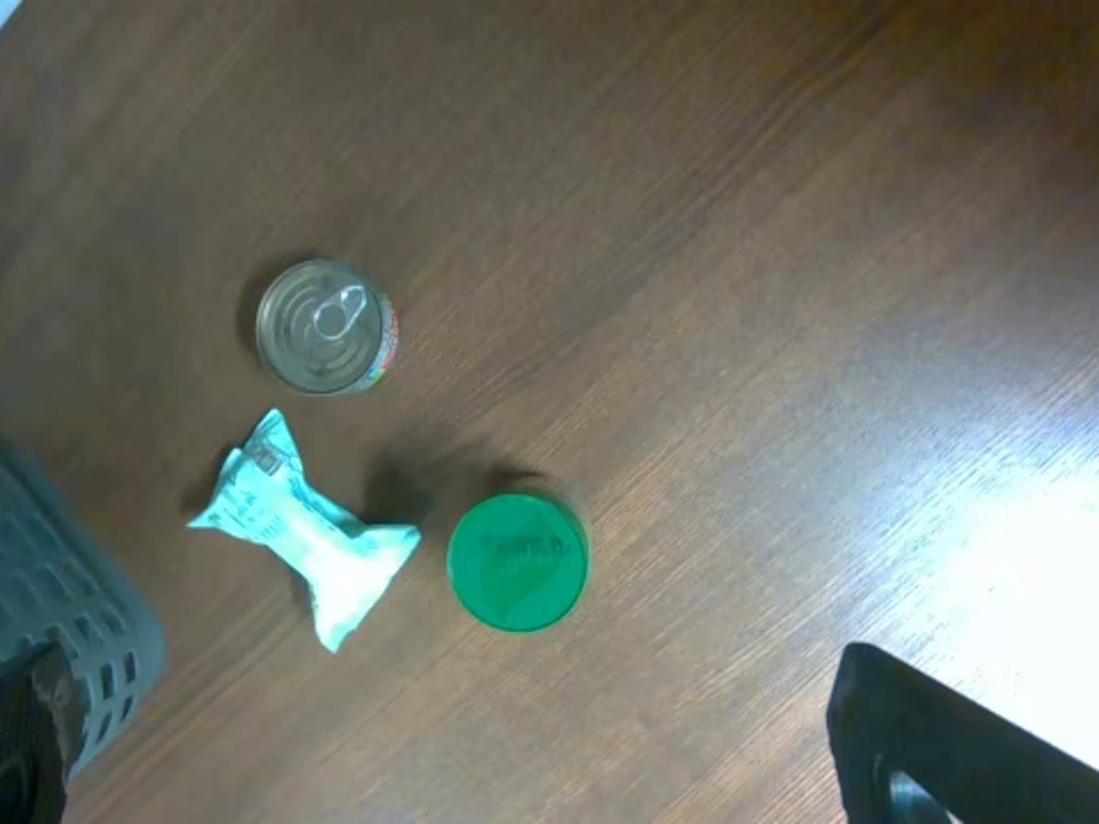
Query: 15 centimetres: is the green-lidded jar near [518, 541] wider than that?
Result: Nope.
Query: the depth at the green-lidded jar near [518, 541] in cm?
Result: 34.6 centimetres.
